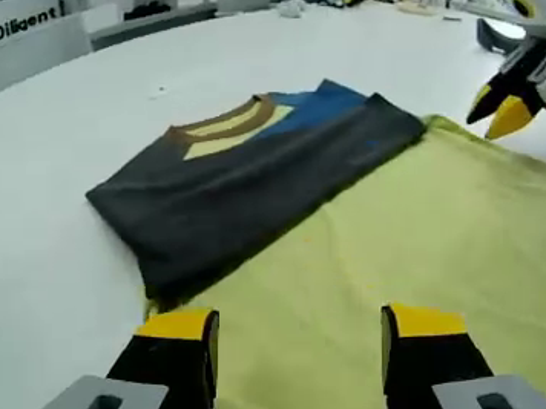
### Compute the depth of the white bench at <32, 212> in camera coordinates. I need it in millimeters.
255 mm

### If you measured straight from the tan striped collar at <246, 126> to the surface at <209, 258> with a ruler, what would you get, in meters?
0.183 m

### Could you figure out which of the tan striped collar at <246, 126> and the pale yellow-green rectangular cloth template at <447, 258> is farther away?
the tan striped collar

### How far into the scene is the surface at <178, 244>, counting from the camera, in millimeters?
205 mm

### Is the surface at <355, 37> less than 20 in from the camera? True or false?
false

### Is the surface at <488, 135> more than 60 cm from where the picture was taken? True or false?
false

